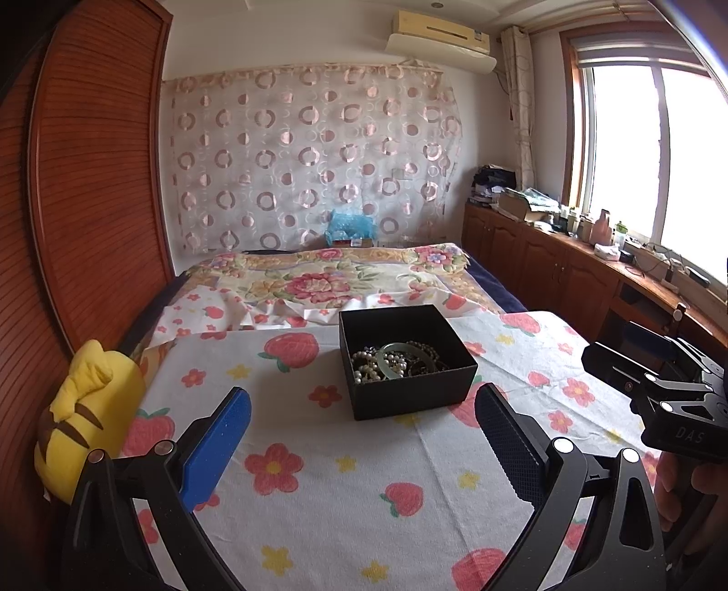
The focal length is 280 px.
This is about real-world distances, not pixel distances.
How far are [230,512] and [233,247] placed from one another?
213.1 centimetres

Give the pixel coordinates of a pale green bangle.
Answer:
(391, 362)

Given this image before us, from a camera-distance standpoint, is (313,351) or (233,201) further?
(233,201)

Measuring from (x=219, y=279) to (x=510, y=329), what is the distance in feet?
3.667

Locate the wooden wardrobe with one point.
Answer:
(91, 182)

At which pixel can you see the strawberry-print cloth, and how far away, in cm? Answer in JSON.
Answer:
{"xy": [346, 491], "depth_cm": 20.1}

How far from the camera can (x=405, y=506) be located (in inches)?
7.42

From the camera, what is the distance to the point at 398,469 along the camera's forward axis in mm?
221

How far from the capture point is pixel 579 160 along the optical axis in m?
1.317

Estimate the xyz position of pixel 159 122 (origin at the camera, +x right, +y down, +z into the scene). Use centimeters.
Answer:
(-154.5, -142.0, 133.2)

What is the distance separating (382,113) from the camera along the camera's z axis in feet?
5.559

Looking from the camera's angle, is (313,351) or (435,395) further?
(313,351)

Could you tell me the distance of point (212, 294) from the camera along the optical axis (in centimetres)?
97.6

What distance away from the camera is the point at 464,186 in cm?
207.0

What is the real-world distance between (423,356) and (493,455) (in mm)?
145

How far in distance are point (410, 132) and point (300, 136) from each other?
816mm

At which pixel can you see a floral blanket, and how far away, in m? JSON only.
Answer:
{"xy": [337, 277], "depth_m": 1.234}

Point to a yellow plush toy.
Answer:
(87, 423)

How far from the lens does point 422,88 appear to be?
1608 millimetres

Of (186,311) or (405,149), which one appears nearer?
(186,311)

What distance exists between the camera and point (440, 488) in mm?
202

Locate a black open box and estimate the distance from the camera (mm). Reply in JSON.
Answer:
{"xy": [412, 391], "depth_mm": 259}

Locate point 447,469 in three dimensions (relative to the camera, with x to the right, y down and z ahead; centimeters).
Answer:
(7.7, 14.7, 21.8)
